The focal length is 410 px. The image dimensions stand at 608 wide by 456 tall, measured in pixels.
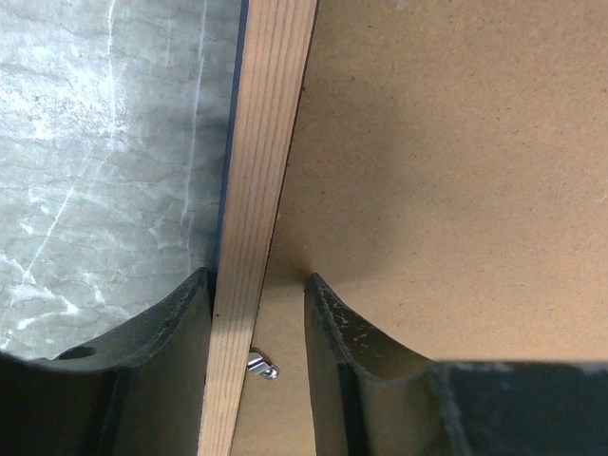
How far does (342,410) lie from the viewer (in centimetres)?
6.4

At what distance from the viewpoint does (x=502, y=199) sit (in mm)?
151

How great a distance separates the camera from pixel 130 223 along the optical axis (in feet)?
0.436

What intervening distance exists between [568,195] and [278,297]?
0.113m

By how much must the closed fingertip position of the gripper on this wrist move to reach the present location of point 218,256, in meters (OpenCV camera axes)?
(-0.013, -0.009, -0.013)

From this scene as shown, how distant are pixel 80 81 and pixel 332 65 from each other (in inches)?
2.72

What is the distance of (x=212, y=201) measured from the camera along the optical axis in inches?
5.31

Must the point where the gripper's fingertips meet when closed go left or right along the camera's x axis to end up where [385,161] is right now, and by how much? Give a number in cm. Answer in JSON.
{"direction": "right", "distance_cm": 4.2}

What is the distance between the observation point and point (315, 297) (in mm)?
116

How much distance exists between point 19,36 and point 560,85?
0.155 metres

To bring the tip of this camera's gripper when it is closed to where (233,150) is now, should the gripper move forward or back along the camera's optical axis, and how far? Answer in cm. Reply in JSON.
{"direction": "back", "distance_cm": 2.9}

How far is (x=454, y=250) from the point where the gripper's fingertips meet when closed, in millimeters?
74

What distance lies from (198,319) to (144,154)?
5.2 cm

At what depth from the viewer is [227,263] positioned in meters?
0.136

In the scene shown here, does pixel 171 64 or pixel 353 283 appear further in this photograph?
pixel 353 283

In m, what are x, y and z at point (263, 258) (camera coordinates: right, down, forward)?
(-0.014, 0.010, 0.139)

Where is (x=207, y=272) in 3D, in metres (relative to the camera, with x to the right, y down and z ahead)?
(-0.033, 0.015, 0.138)

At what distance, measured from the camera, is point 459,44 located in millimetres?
120

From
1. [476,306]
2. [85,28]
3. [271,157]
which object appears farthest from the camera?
[476,306]

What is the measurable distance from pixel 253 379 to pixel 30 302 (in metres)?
0.093

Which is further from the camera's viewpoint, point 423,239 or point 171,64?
point 423,239

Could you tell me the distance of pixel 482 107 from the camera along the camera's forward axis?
0.132m

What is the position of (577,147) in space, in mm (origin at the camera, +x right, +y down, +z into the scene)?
(93, -27, 145)

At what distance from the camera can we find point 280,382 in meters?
0.180

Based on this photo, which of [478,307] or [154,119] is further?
[478,307]

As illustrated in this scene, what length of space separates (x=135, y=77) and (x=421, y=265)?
11.9cm

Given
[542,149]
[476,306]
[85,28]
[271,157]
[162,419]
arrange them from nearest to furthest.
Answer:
[162,419], [85,28], [271,157], [542,149], [476,306]
